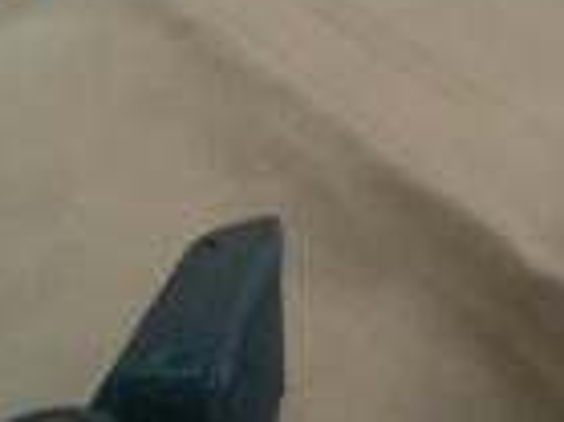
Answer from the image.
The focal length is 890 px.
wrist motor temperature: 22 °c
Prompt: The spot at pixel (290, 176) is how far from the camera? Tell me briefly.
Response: Approximately 0.154 metres.

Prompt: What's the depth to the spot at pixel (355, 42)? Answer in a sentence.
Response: The spot at pixel (355, 42) sits about 0.167 metres away.

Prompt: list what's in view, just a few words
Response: dark gripper finger, creased tan fabric

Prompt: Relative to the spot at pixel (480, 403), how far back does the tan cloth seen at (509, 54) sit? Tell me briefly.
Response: by 0.033 metres

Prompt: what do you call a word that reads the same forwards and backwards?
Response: a palindrome

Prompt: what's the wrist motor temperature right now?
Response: the wrist motor is at 22 °c.

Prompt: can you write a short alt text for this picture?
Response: a dark gripper finger pokes up in front of a wrinkled tan surface that looks like fabric.

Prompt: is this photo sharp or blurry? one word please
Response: blurry

